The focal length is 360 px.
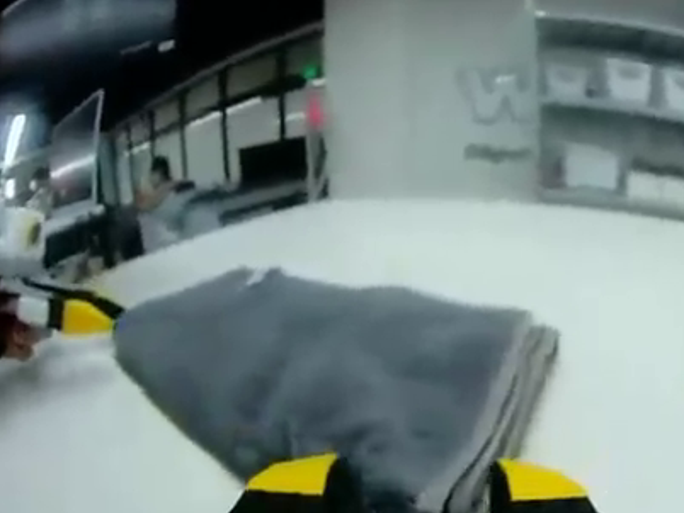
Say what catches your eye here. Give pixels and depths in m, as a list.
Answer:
- towel (334, 360): 0.187 m
- person (155, 199): 2.804 m

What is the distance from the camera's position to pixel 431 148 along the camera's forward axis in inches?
107.09

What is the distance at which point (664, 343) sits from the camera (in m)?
0.196

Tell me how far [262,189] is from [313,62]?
208.3 cm

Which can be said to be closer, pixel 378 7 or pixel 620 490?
pixel 620 490

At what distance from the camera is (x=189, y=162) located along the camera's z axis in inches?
199.91

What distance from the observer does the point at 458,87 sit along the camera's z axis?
2487 millimetres

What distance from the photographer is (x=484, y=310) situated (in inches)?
8.94

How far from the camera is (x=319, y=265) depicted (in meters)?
0.502

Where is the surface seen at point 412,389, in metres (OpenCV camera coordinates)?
(0.033, 0.064, 0.161)

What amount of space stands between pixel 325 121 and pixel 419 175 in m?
0.998

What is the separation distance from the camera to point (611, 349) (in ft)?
0.685

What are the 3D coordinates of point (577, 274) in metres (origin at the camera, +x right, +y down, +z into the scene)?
(0.284, 0.016, 0.371)

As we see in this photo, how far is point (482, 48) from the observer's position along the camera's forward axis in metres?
2.314

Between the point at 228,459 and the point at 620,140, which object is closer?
the point at 228,459

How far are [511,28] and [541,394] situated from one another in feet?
9.674

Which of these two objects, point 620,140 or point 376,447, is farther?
point 620,140

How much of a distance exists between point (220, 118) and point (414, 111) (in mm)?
3103
